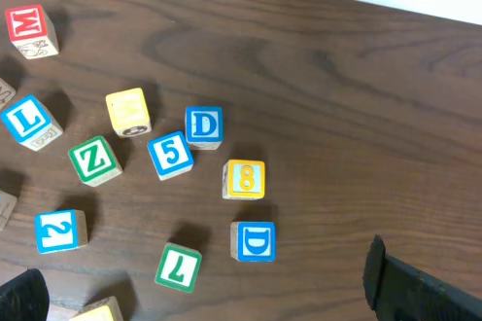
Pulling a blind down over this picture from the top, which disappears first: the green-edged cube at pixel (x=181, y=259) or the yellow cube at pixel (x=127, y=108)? the yellow cube
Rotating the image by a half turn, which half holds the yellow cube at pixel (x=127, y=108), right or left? right
